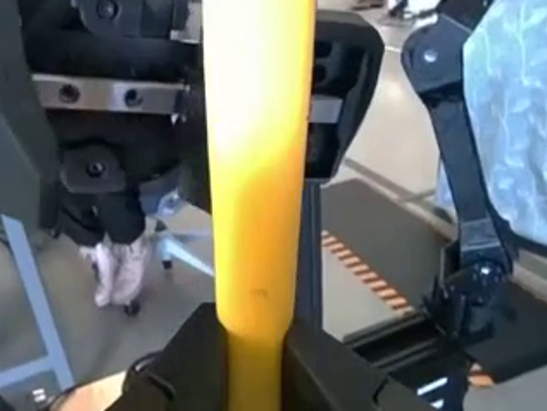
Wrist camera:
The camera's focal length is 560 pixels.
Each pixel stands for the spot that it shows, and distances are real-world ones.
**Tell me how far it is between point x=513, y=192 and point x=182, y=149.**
9.9 ft.

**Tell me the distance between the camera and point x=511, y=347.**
6.6 ft.

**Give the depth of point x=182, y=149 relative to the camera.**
0.6 ft.

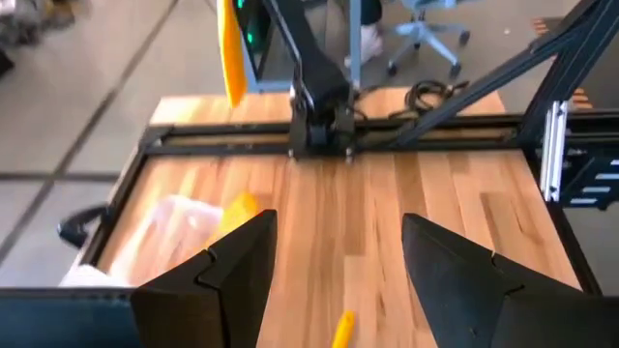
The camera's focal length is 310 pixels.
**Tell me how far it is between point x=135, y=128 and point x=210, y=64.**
2.5 ft.

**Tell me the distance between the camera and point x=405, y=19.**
8.1 ft.

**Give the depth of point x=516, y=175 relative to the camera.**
1.7 ft.

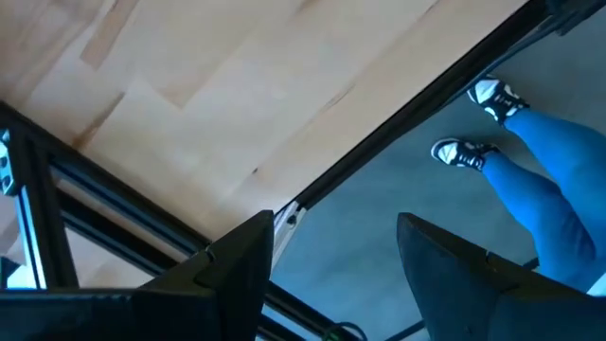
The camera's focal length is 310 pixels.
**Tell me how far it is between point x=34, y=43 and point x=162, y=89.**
0.3 ft.

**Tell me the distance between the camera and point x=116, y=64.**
0.9 ft.

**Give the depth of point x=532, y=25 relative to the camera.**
0.8 ft.

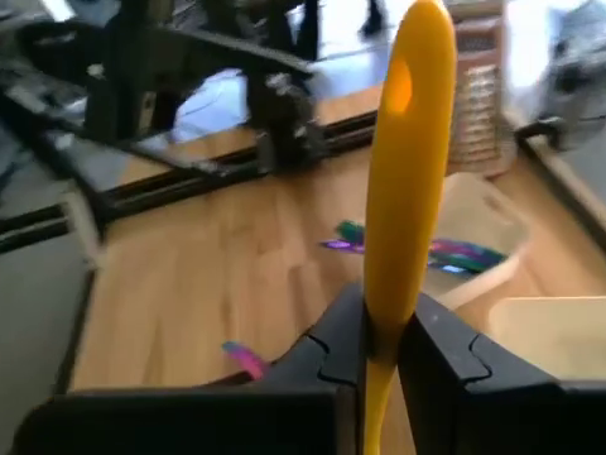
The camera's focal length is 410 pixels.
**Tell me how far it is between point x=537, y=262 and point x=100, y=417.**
1.9 ft.

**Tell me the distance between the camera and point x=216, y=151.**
2.8 ft.

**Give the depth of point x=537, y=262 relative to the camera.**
1.7 ft.

